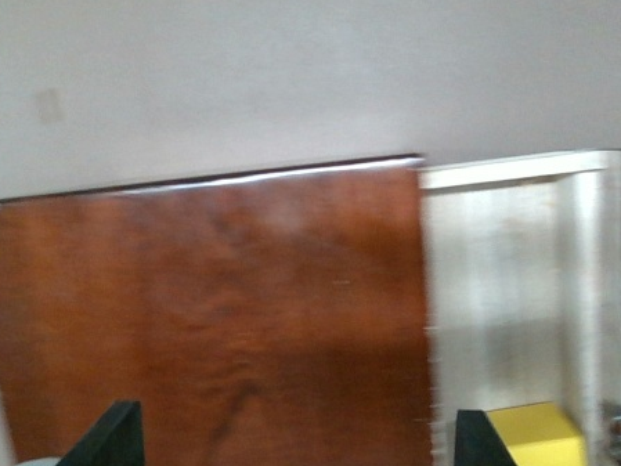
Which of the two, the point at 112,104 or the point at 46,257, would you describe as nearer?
the point at 46,257

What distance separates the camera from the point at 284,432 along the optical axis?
293 mm

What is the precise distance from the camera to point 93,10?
474 mm

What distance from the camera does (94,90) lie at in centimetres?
48.5

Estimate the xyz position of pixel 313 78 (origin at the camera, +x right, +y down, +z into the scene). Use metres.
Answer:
(0.002, -0.132, 0.465)

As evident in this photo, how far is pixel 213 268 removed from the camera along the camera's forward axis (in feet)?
0.924

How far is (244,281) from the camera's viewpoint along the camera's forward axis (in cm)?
28.1

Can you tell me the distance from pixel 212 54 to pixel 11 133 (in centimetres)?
20.8

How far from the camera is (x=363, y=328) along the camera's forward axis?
279 mm

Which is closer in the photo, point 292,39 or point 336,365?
point 336,365

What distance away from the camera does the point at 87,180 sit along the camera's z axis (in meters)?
0.499

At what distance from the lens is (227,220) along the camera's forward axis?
0.277 meters

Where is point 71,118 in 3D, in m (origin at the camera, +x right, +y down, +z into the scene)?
(-0.221, -0.106, 0.491)

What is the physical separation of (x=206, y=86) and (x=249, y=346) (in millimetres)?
274

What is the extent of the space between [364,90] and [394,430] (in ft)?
0.945

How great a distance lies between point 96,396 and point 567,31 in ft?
1.439

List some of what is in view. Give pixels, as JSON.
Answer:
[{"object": "yellow block", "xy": [535, 439]}]

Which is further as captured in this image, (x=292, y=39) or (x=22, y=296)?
(x=292, y=39)
